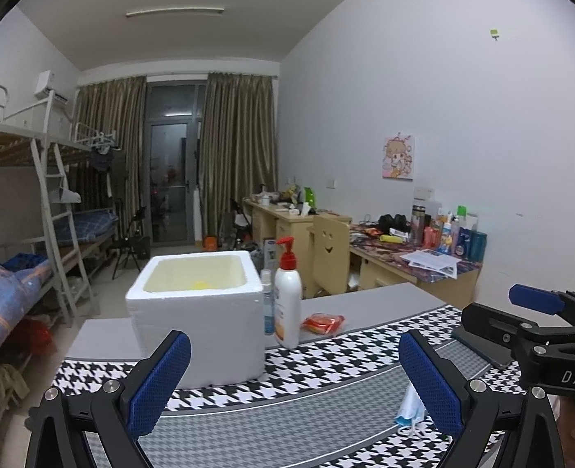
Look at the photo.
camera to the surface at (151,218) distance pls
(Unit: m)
3.6
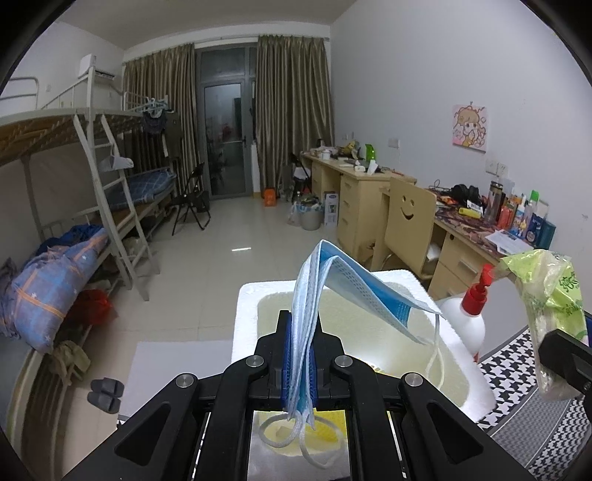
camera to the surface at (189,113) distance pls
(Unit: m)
2.6
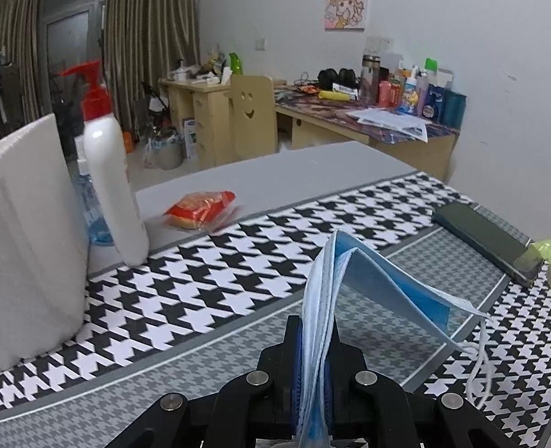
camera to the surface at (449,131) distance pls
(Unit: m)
0.8
